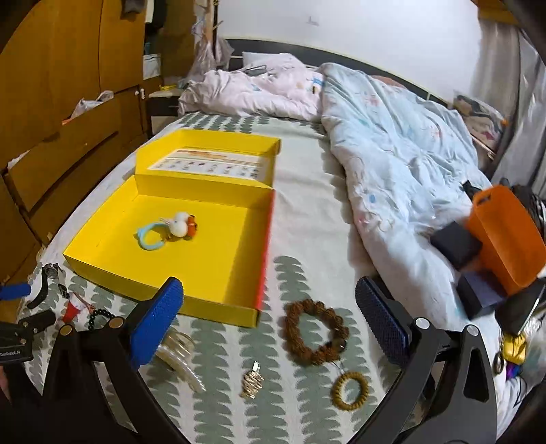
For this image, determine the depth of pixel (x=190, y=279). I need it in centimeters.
Around 28.6 cm
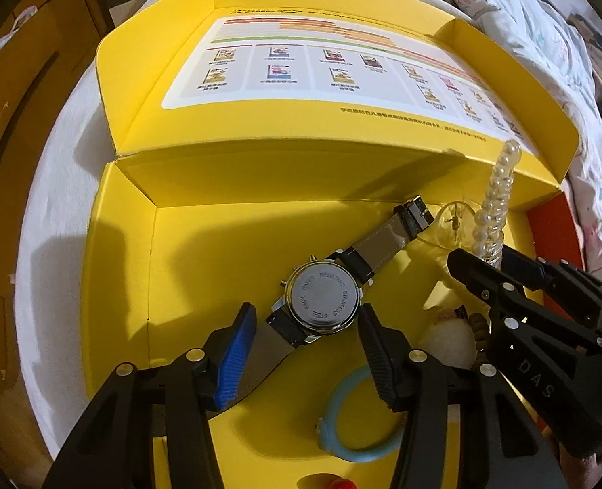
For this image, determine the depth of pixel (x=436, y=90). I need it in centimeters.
Around 13.4 cm
